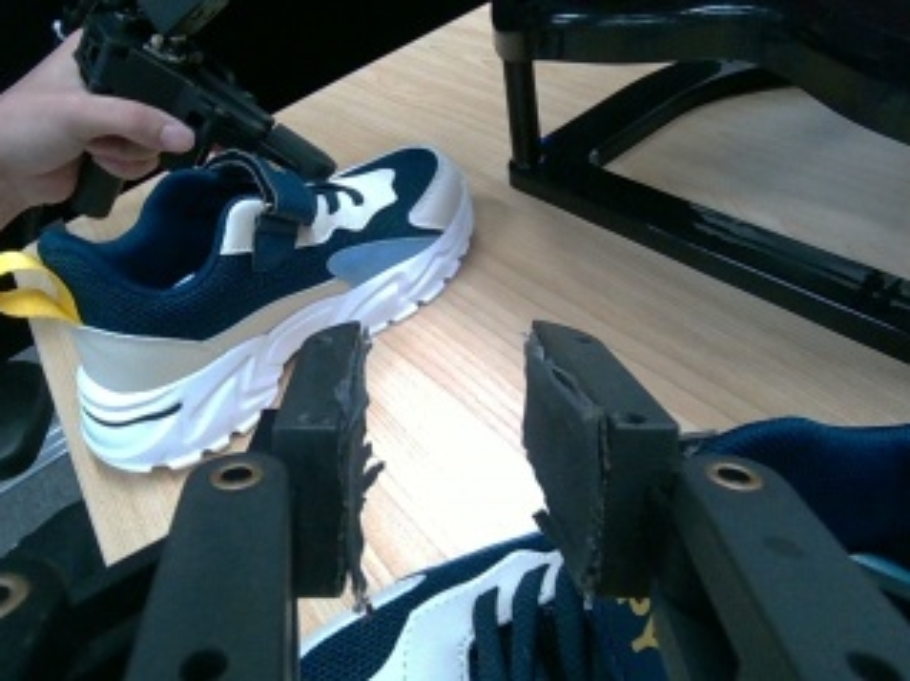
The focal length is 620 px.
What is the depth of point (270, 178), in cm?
26.2
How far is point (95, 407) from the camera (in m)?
0.271
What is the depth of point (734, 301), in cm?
26.7
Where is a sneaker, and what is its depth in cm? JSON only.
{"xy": [261, 258], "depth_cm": 26.5}
